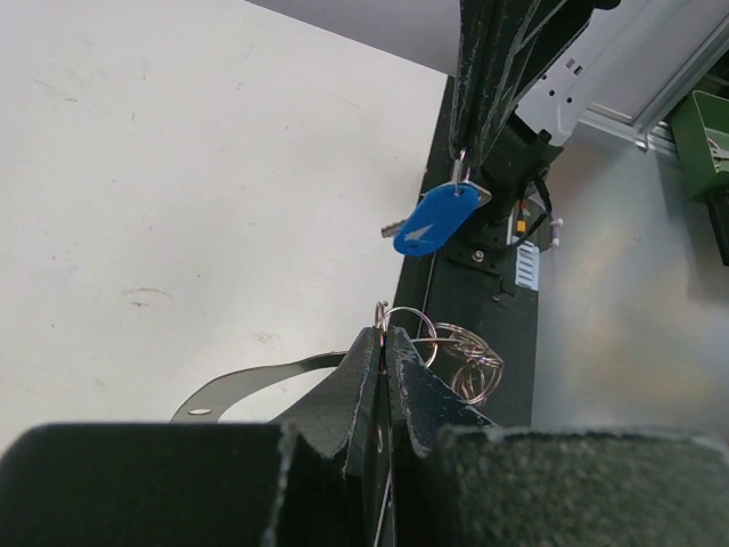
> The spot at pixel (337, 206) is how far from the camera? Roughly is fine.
571mm.
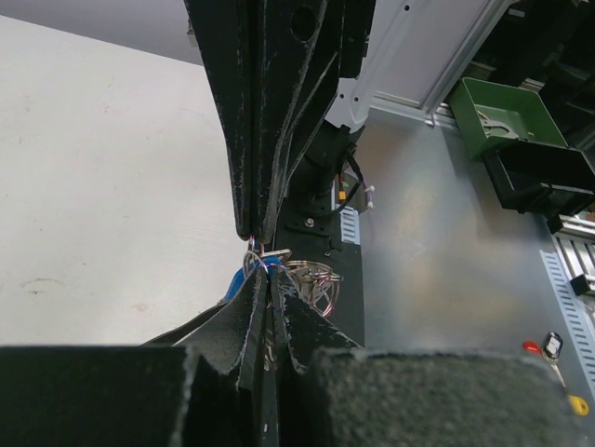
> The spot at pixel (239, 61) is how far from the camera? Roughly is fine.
125mm.
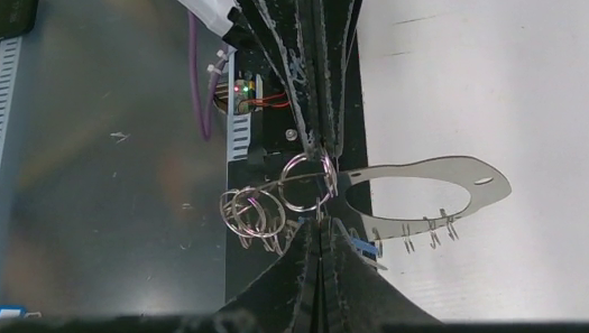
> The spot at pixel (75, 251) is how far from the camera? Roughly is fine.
597mm.
